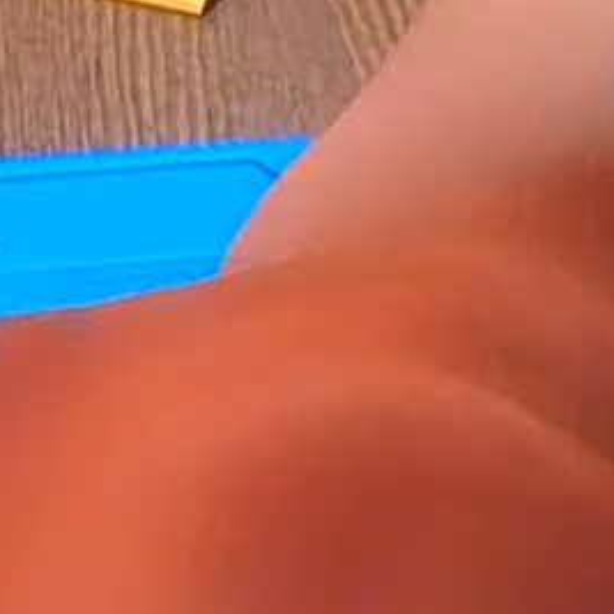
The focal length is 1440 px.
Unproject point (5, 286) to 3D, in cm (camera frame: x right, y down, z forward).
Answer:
(-5.4, -0.4, 25.5)

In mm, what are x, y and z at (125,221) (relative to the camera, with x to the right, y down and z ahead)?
(-34, -16, 268)

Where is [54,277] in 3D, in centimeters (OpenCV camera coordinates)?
(-4.5, -0.5, 25.6)

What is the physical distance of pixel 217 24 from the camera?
335 millimetres

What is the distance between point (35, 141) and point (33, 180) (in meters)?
0.02

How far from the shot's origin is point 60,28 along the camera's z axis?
1.084ft

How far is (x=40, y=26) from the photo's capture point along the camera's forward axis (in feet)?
1.08

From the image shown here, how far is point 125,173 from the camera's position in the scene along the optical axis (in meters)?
0.28

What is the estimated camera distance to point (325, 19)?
340 mm

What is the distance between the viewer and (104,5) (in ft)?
1.10

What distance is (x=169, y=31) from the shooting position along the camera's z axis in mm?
330

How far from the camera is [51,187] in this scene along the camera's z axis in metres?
0.28

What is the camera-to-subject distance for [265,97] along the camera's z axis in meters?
0.31
